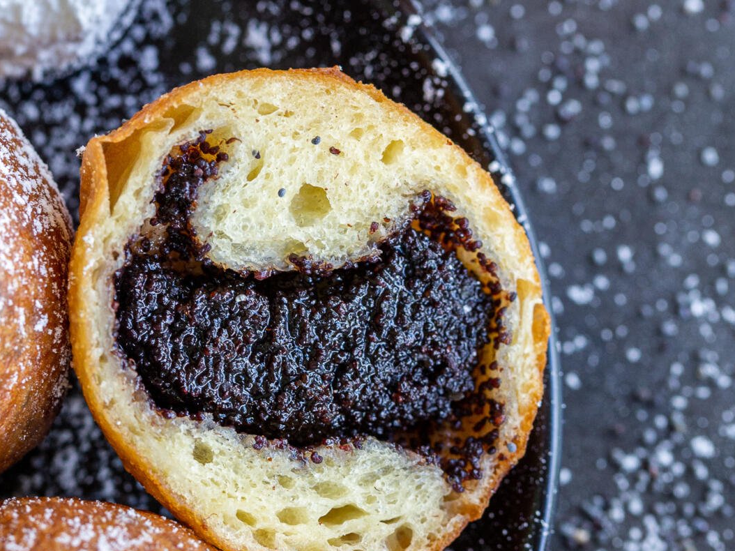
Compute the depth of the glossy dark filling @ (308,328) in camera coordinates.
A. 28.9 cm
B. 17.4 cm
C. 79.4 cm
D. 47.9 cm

B

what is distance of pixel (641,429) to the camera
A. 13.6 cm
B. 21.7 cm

B

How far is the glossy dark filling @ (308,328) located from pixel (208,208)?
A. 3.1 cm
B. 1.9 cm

B

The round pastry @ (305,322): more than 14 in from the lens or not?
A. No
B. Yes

A

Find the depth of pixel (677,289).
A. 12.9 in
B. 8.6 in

B

